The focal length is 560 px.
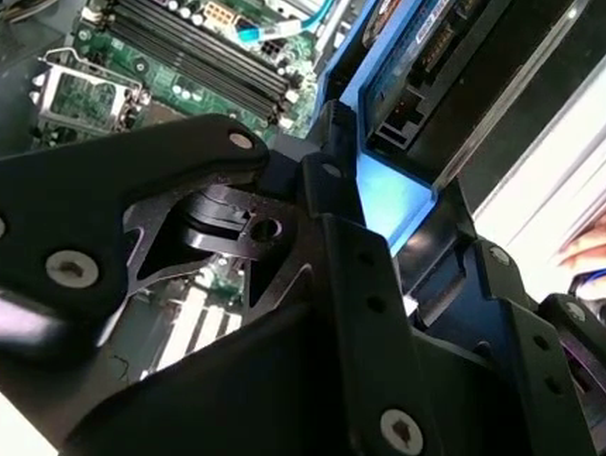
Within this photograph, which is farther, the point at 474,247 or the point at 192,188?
the point at 474,247

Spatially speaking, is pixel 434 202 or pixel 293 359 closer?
pixel 293 359

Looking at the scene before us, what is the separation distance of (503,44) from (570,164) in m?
0.339

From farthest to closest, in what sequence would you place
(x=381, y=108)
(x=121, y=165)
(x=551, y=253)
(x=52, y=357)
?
(x=551, y=253), (x=381, y=108), (x=121, y=165), (x=52, y=357)

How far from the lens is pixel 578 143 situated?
41.9 cm

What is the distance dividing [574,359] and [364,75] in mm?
100

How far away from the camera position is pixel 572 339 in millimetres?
113

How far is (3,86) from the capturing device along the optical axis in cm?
35.8

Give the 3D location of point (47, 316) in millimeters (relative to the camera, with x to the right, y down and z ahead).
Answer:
(-29, 10, 65)

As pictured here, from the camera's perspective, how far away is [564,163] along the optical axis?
0.429m

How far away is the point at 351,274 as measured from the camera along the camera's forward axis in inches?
3.38

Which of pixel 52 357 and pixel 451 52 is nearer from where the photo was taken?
pixel 52 357

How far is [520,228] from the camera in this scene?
1.526 ft

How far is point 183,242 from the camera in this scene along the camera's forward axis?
0.355ft

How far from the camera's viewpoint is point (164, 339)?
0.450 metres

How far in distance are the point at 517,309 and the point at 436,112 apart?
61 mm

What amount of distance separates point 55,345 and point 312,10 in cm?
35.6

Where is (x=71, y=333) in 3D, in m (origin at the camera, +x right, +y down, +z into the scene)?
(-0.027, 0.012, 0.067)

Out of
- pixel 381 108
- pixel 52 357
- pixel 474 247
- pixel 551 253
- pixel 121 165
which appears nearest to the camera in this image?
pixel 52 357

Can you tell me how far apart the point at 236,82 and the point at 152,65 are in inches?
2.47

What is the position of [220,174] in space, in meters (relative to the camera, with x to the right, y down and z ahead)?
(-0.015, -0.010, 0.102)

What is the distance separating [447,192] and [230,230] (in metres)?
0.066

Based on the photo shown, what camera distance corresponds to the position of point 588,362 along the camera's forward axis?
109 millimetres
